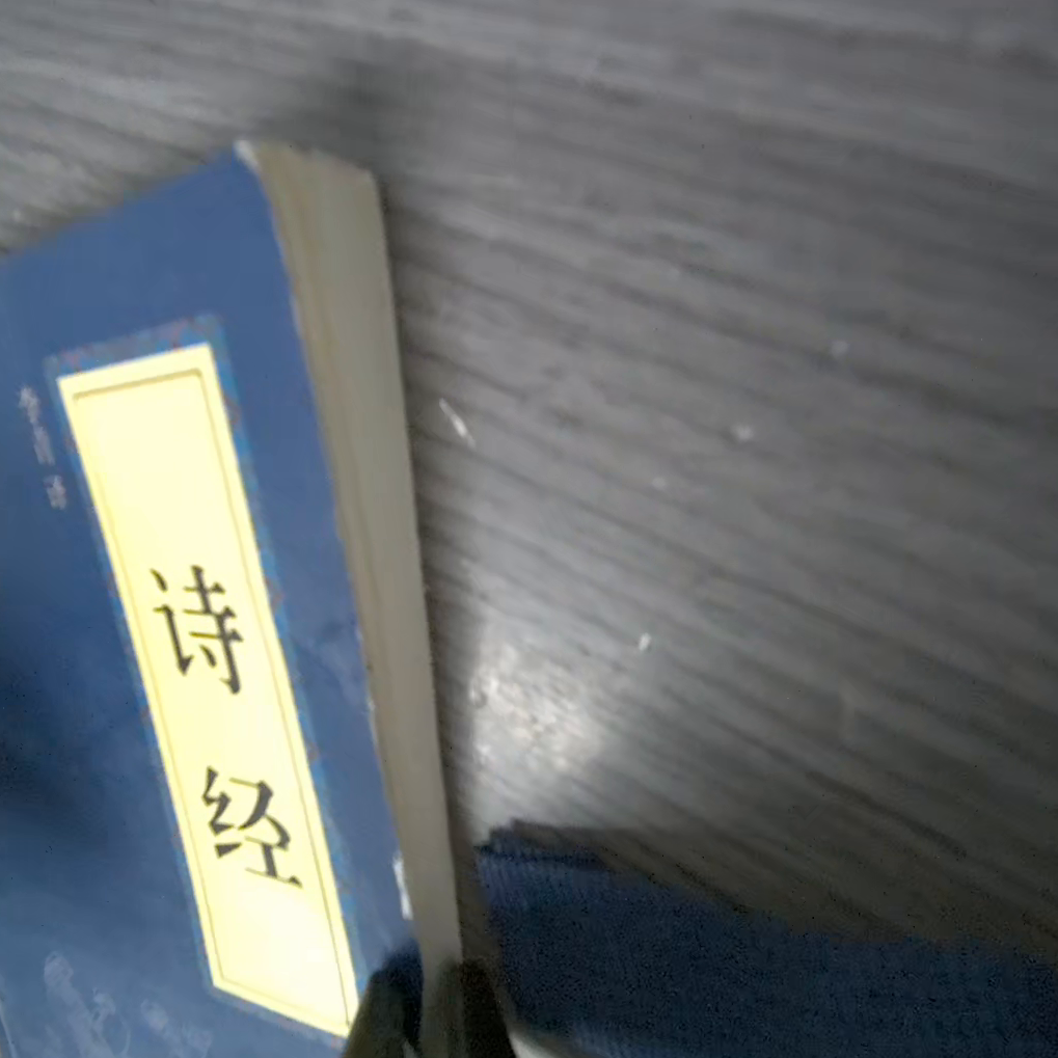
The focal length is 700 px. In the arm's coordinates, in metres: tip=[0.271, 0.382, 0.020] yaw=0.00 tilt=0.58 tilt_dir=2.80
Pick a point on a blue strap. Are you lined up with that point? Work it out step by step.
Blue strap: pixel (878, 1031)
Spot straight below the gripper: (464, 979)
Offset right in the picture: about 0.048 m
Offset up in the picture: about 0.018 m (measured parallel to the ground, though from here the point appears below the landing spot)
Picture right, in the arm's axes = (cos(yaw), sin(yaw)) = (cos(0.00), sin(0.00)) = (1.000, 0.000)
Picture up, in the arm's axes = (-sin(yaw), cos(yaw)) = (0.000, 1.000)
Move = offset right * picture right + offset up * picture up = 0.048 * (1.000, 0.000) + 0.018 * (0.000, 1.000) = (0.048, 0.018) m
Target = tip + move = (0.271, 0.382) + (0.048, 0.018) = (0.319, 0.400) m
Distance to move = sqrt(0.048^2 + 0.018^2) = 0.051 m
Lined up (within 0.02 m)? 0.051 >= 0.02, so no
